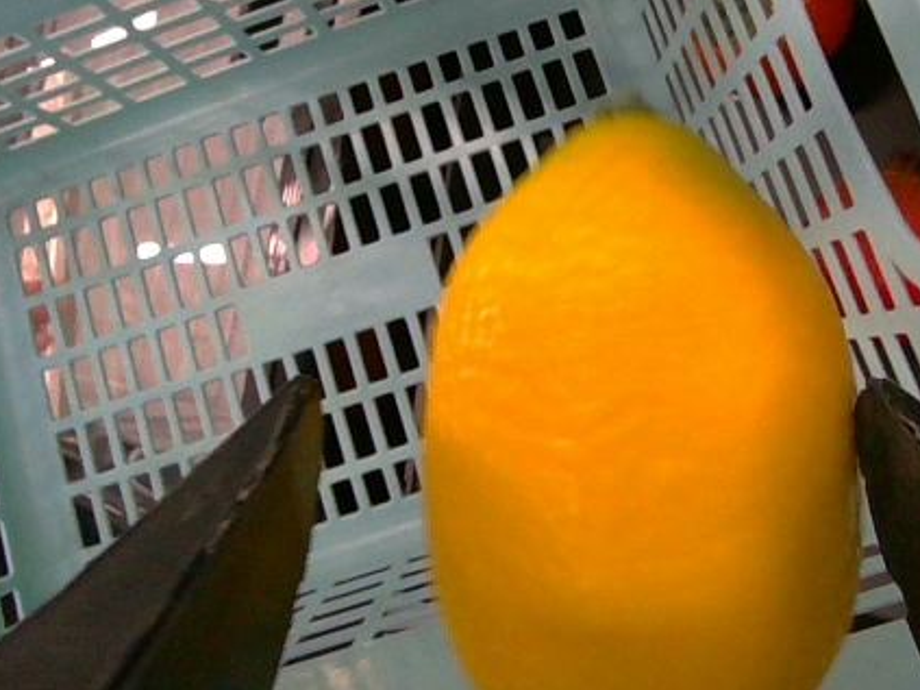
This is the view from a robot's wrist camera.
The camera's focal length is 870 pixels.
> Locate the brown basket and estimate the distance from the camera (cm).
I don't see the brown basket anywhere in the frame.
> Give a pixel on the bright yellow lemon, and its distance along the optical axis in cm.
(640, 425), 9.0 cm
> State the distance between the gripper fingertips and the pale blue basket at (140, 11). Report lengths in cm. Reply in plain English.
Estimated at 27.5 cm.
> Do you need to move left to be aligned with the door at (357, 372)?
I can't spot any door.
